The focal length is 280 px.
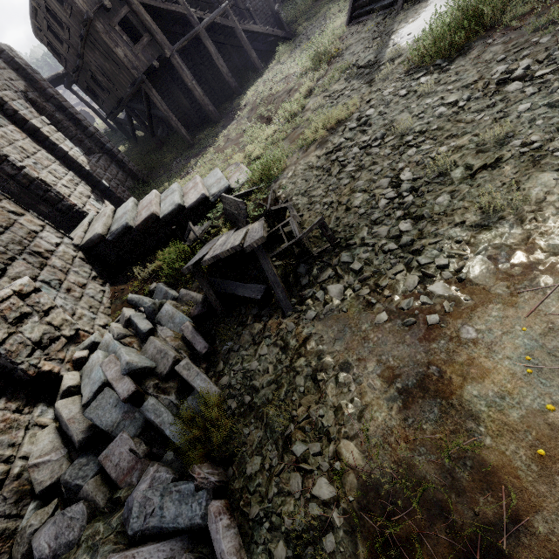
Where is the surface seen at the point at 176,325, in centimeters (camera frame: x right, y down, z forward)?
(-192, 86, 524)

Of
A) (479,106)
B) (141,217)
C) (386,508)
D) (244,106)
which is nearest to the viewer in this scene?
(386,508)

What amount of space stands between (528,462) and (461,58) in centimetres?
717

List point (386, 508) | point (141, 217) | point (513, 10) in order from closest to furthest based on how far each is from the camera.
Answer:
point (386, 508)
point (513, 10)
point (141, 217)

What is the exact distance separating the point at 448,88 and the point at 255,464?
700cm

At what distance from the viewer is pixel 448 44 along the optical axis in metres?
6.01

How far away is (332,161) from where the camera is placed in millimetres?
6152

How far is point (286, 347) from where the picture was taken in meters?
3.85

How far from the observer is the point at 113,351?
16.2ft

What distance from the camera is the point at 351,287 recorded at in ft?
12.6

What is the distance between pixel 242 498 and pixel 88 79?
81.4 feet

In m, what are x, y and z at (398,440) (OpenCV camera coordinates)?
(1.07, 1.45, 2.52)

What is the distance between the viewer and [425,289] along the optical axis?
3.21 m

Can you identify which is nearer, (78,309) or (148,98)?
(78,309)

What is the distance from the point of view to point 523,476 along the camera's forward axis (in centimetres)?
199

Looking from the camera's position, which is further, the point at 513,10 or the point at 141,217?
the point at 141,217

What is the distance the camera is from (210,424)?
377 centimetres

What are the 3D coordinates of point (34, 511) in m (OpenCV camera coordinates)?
(-3.15, 2.98, 3.59)

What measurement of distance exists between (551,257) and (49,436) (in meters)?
6.76

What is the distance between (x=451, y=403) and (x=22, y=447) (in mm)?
5535

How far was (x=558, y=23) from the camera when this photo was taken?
4660 millimetres

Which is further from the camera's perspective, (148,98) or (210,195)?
(148,98)

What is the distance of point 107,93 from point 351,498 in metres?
24.0
